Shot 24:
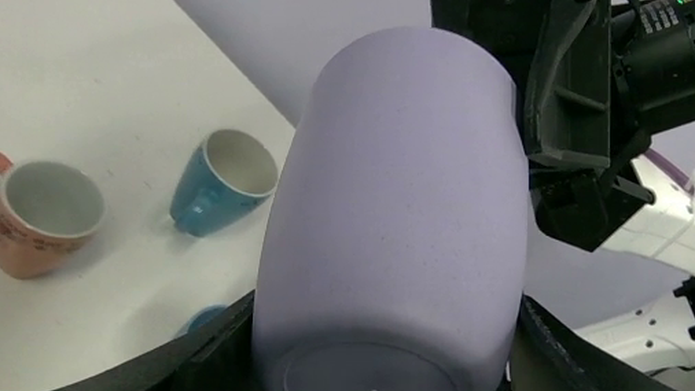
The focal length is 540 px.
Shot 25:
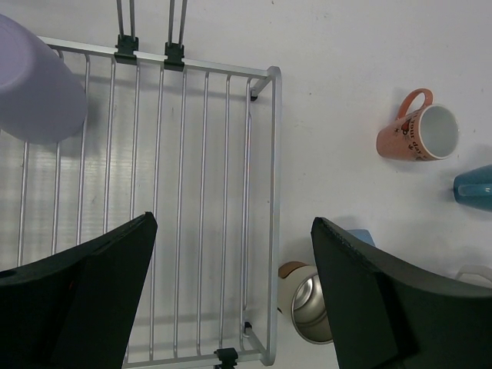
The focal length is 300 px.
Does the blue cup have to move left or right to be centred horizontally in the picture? Left.
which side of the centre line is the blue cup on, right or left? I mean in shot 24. Left.
